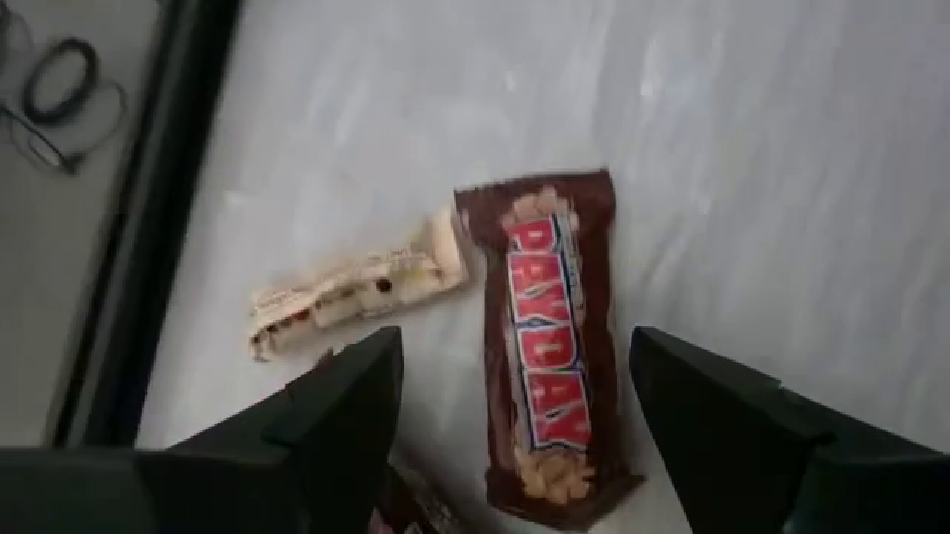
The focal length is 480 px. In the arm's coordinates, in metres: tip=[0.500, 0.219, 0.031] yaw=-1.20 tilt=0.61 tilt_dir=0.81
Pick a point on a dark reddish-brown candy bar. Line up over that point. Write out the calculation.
Dark reddish-brown candy bar: at (536, 217)
Where the gripper would land: (524, 356)
Error right in the image ≈ 0.003 m
Error up in the image ≈ 0.034 m
Image right, in the arm's axes = (cos(yaw), sin(yaw)) = (cos(-1.20), sin(-1.20)) = (0.362, -0.932)
Image up, in the arm's axes = (-sin(yaw), cos(yaw)) = (0.932, 0.362)
Move = error right × image right + error up × image up = 0.003 × (0.362, -0.932) + 0.034 × (0.932, 0.362) = (0.033, 0.010) m
New position = tip + move = (0.500, 0.219) + (0.033, 0.010) = (0.533, 0.229) m
Distance to move = √(0.033² + 0.010²) = 0.034 m
Lined up before moving (within 0.02 m)? 0.034 ≥ 0.02, so no
